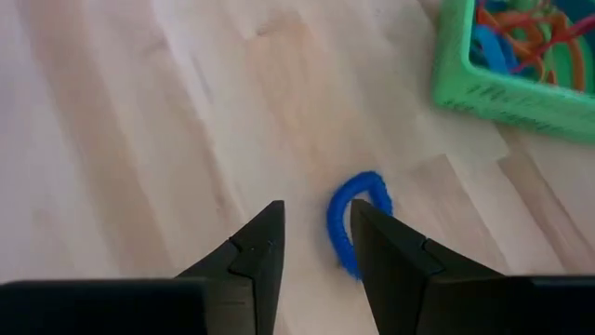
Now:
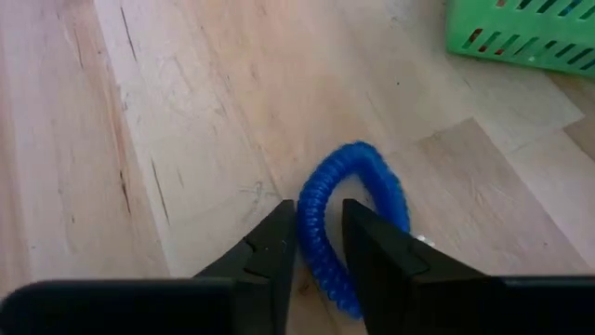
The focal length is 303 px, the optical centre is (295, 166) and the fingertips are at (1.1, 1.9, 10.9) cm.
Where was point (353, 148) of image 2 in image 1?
[366, 177]
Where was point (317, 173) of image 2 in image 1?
[339, 193]
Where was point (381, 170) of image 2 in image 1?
[383, 192]
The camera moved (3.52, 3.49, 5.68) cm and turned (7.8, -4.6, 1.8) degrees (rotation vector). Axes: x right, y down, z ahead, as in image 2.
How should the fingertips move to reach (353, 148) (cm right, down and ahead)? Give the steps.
In image 1: (366, 177)
Lens distortion: small
With the camera's turn undone = (366, 177) rotated by (-7.8, 4.6, -1.8) degrees = (394, 217)
Parallax in y = 217 − 148 = 69 px
Pixels from centre = 217 − 166 = 51 px
Depth = (focal length × move down − pixels from centre × move ahead) / parallax = (303 × 3.49 − 51 × 5.68) / 69 = (1057.47 − 289.68) / 69 = 767.79 / 69 = 11.1 cm
Right of the camera = (x − centre x) × depth / focal length = (353 − 295) × 11.1 / 303 = 2.1 cm
Down from the camera = (y − centre y) × depth / focal length = (148 − 166) × 11.1 / 303 = -0.7 cm
Offset = (right, down, depth) − fingertips = (2.1, -0.7, 11.1) − (1.1, 1.9, 10.9) = (1.0, -2.6, 0.2) cm
Between the fingers? no
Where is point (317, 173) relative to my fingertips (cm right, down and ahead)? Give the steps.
In image 1: (339, 193)
Lens distortion: small
With the camera's turn undone = (339, 193) rotated by (-7.8, 4.6, -1.8) degrees = (367, 234)
Parallax in y = 234 − 173 = 61 px
Pixels from centre = 234 − 166 = 68 px
Depth = (focal length × move down − pixels from centre × move ahead) / parallax = (303 × 3.49 − 68 × 5.68) / 61 = (1057.47 − 386.24) / 61 = 671.23 / 61 = 11.0 cm
Right of the camera = (x − centre x) × depth / focal length = (317 − 295) × 11.0 / 303 = 0.8 cm
Down from the camera = (y − centre y) × depth / focal length = (173 − 166) × 11.0 / 303 = 0.3 cm
Offset = (right, down, depth) − fingertips = (0.8, 0.3, 11.0) − (1.1, 1.9, 10.9) = (-0.3, -1.6, 0.1) cm
Between the fingers? maybe
